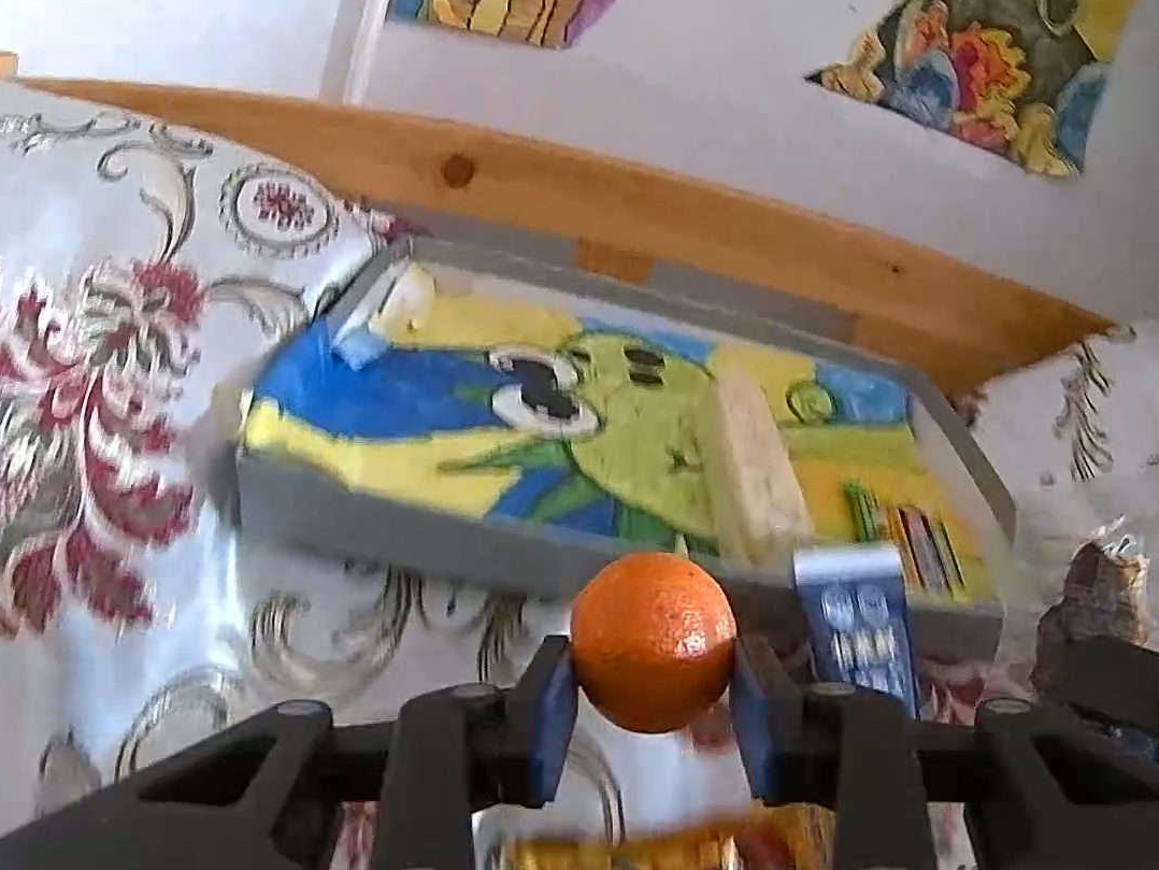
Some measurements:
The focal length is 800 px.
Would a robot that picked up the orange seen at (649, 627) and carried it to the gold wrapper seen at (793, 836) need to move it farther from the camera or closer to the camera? farther
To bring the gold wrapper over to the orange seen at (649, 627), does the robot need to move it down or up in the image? up
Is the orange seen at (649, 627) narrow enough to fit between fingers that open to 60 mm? yes
